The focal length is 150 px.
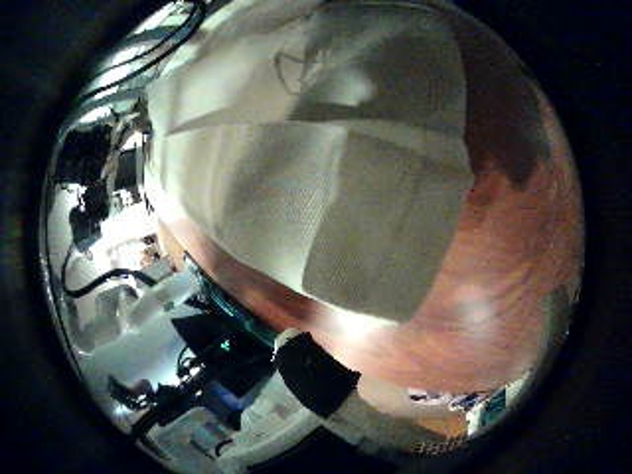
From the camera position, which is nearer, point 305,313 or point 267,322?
point 305,313

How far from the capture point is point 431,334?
78 mm

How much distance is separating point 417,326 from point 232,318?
0.501m

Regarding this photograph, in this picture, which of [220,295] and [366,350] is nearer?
[366,350]

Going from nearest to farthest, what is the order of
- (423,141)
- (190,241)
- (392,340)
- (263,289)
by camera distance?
(423,141)
(392,340)
(263,289)
(190,241)

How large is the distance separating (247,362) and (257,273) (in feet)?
1.355

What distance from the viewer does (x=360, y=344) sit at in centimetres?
11.4

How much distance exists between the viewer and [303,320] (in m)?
0.138

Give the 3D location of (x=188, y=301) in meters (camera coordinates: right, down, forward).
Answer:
(-0.455, 0.253, 0.422)

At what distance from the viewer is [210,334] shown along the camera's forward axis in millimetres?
396

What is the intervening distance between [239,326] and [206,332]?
164mm

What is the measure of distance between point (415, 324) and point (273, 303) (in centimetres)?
13.6

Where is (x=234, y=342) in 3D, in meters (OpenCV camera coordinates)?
(-0.250, 0.355, 0.379)

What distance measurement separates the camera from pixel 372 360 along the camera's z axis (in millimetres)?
114

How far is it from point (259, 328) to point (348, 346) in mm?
292

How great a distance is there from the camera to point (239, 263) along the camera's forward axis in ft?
0.518

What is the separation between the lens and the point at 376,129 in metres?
0.062

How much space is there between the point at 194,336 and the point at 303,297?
0.524 meters

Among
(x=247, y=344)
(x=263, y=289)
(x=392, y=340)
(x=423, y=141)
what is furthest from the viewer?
(x=247, y=344)

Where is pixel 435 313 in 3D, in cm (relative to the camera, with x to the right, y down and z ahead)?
(8.4, 5.4, 7.4)

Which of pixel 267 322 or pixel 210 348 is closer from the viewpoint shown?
pixel 267 322

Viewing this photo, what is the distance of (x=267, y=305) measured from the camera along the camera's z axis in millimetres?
159

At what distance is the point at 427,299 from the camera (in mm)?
75
